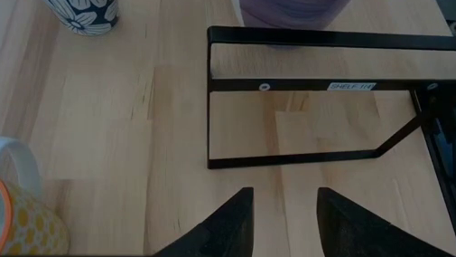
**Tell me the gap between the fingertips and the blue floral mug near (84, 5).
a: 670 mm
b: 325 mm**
b: 325 mm

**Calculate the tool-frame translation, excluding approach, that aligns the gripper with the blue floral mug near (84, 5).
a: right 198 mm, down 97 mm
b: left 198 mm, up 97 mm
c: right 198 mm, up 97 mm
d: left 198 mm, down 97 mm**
b: left 198 mm, up 97 mm

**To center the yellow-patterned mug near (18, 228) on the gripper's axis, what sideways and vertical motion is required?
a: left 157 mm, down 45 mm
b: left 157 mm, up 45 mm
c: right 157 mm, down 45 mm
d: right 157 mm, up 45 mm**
a: left 157 mm, down 45 mm

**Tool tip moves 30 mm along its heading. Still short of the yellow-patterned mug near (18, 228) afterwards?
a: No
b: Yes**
b: Yes

